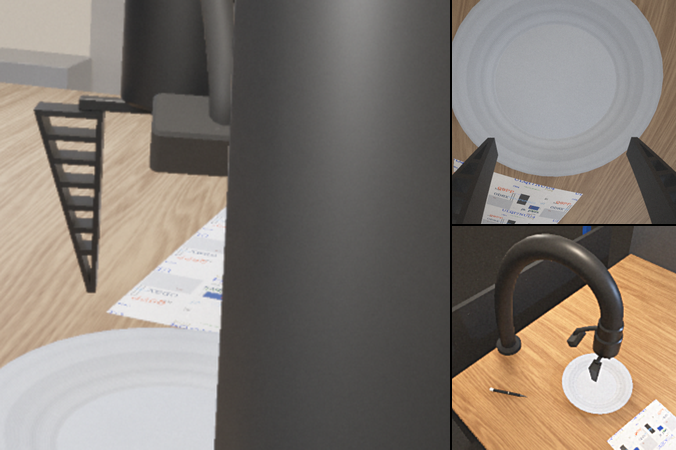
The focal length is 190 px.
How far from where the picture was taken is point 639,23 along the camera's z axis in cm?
15.0

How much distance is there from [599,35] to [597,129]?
0.107 m

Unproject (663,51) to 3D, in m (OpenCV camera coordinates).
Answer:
(0.113, -0.068, 0.183)

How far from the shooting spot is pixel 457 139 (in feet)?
0.718

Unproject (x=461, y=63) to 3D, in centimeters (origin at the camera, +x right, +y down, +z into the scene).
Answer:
(-9.8, -4.7, 15.7)

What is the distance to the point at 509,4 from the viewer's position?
13.8 cm

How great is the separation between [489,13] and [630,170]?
0.906 ft

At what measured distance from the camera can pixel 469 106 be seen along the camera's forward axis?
7.11 inches

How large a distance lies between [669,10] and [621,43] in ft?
0.245

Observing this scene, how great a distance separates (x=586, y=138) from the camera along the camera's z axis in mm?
222

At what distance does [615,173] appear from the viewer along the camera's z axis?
0.879ft

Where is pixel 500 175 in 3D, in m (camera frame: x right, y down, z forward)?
(-0.093, 0.095, 0.254)

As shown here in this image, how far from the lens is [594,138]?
0.724 feet

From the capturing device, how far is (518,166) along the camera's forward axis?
0.218m

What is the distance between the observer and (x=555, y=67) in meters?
0.181
